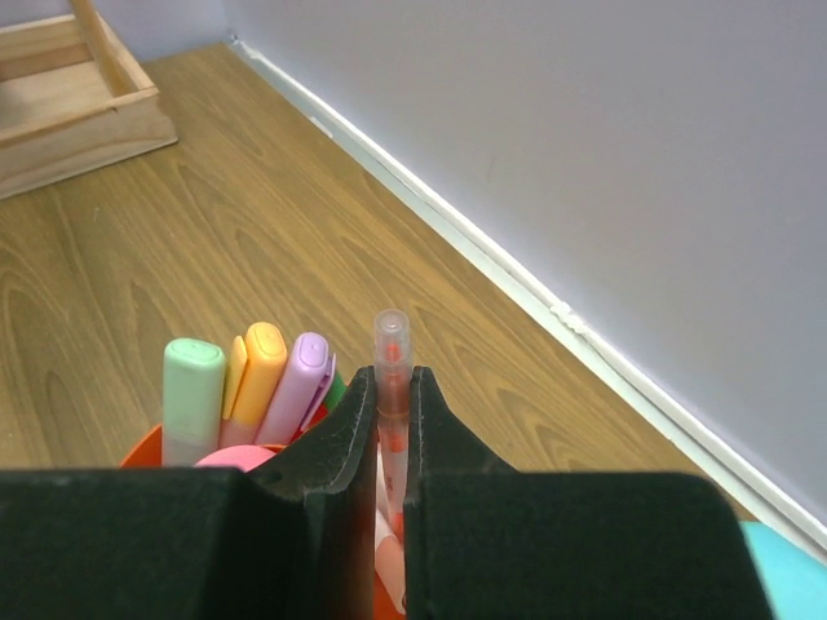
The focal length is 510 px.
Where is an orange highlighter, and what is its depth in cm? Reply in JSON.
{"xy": [260, 354], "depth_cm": 20.9}
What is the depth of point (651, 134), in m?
0.287
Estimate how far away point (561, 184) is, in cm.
35.8
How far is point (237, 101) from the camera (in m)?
0.576
